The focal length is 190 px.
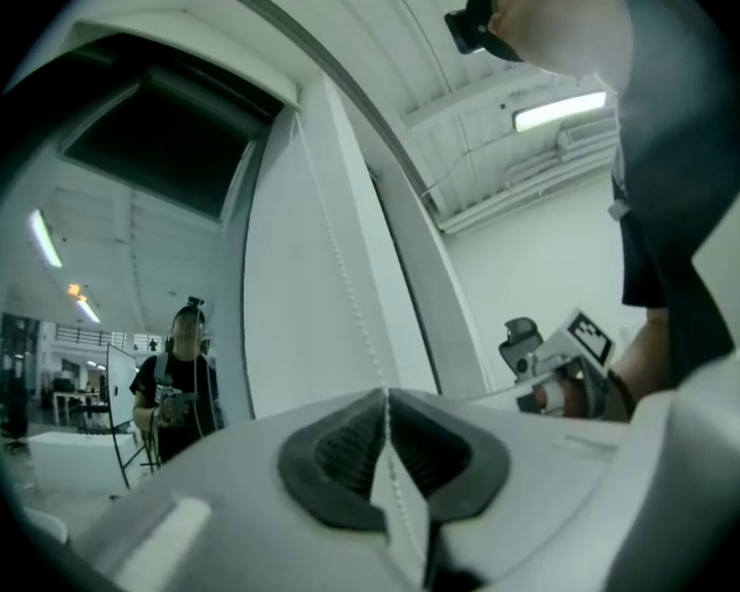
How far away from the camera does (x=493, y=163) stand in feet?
5.212

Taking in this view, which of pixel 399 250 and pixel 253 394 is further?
pixel 399 250

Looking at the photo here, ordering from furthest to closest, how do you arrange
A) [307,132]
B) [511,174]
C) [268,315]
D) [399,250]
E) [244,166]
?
[511,174], [399,250], [244,166], [307,132], [268,315]

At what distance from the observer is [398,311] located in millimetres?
217

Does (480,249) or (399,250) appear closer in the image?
(399,250)

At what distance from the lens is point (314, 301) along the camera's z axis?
0.246 metres

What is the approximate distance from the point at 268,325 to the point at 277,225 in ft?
0.653

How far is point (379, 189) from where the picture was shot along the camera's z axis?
1295 mm

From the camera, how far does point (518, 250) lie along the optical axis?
1842mm

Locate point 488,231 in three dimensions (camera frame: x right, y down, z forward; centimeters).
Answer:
(150.1, -83.0, 207.6)

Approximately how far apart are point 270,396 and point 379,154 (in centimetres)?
152.5

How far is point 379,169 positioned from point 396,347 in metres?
1.524

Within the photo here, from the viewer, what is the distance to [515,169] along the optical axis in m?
1.593

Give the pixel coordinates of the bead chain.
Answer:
(343, 272)

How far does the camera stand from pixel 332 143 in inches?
11.96

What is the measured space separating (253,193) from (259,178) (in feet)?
0.203

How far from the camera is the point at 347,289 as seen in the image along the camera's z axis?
217 millimetres

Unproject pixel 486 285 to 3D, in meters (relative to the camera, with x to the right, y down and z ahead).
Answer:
(1.393, -0.131, 2.004)
